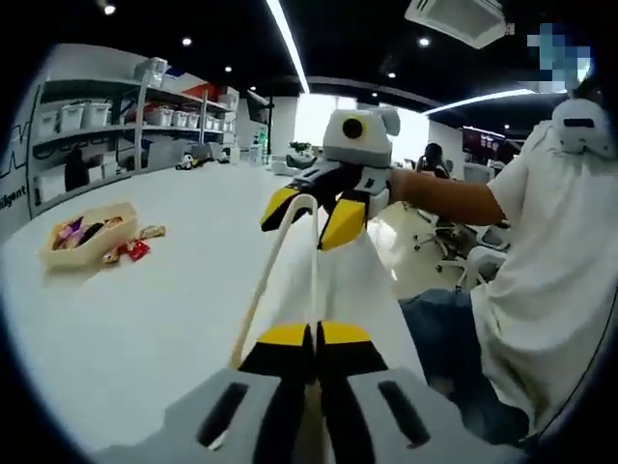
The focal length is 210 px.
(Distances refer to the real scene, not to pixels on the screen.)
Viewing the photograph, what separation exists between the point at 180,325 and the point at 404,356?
157mm

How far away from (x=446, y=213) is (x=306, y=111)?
5.719 metres

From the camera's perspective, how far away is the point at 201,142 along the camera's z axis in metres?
2.780

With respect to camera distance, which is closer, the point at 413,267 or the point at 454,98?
the point at 413,267

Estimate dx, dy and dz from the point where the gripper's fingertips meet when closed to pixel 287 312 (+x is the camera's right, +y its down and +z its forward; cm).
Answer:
(-1.6, 1.0, 1.9)

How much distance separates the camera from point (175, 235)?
23.3cm

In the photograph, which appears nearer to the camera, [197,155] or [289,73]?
[197,155]

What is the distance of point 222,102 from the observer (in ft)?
11.724

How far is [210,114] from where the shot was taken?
10.906 feet

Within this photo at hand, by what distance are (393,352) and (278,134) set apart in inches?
227.98

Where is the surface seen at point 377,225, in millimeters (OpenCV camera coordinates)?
(848, -85, 2593)

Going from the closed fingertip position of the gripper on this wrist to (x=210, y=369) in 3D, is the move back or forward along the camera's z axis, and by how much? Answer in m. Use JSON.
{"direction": "back", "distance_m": 0.038}

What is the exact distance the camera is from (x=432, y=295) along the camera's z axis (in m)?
0.389

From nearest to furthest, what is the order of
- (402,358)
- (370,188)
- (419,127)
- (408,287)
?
(402,358) < (370,188) < (408,287) < (419,127)

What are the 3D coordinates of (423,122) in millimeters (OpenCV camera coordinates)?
(3176, -3148, 4591)

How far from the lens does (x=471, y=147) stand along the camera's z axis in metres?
1.826

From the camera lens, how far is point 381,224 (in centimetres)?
264.8

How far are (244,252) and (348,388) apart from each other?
190 mm

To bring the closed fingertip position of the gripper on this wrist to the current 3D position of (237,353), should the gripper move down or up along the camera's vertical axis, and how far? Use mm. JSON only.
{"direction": "down", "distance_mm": 21}

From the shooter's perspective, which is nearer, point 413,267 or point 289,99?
point 413,267

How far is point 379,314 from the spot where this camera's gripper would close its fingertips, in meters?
0.063

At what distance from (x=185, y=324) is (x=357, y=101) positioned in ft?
19.990

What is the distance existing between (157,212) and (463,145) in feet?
9.659

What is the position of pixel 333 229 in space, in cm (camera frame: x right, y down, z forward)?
(1.4, -0.2, 13.6)

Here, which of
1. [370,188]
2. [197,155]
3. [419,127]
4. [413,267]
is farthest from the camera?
[419,127]

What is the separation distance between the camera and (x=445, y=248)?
6.112 feet

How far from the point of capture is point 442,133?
4562 millimetres
